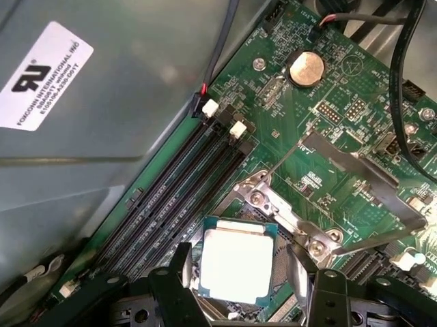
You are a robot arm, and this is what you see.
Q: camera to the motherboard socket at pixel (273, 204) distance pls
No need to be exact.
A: approximately 16 cm
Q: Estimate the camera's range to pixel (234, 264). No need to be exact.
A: approximately 16 cm
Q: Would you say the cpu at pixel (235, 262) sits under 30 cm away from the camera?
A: yes
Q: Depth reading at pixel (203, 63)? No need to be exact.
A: approximately 15 cm
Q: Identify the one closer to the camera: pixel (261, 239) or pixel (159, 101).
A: pixel (159, 101)
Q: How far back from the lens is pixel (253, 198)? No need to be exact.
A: approximately 16 cm
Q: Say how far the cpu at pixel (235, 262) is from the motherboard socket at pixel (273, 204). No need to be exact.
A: approximately 4 cm
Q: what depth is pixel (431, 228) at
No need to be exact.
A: approximately 15 cm
